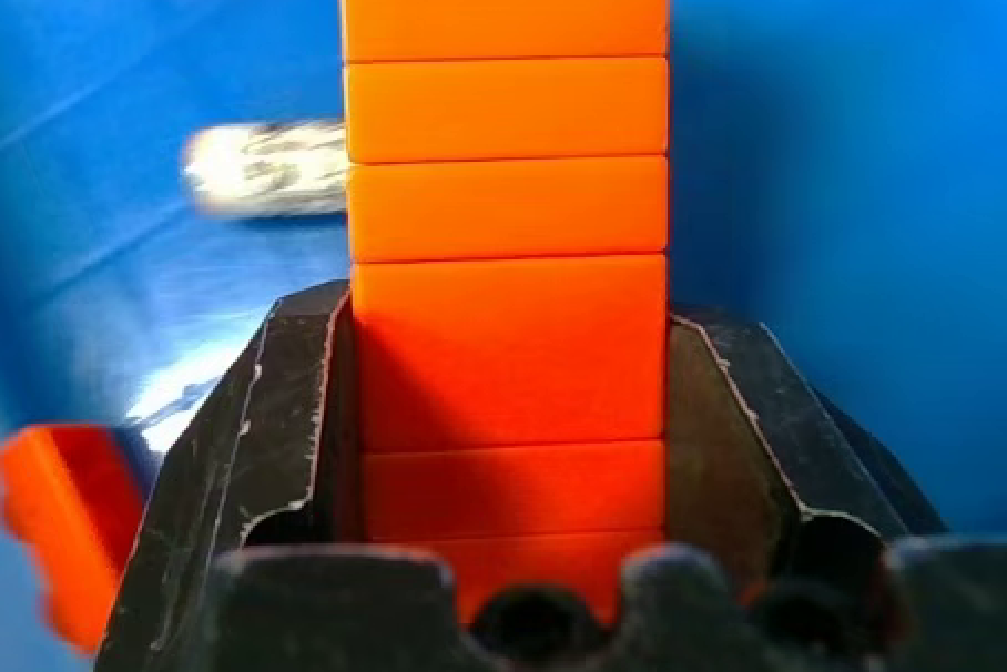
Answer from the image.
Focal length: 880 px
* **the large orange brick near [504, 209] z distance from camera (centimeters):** 8.9
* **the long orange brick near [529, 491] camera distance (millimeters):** 92
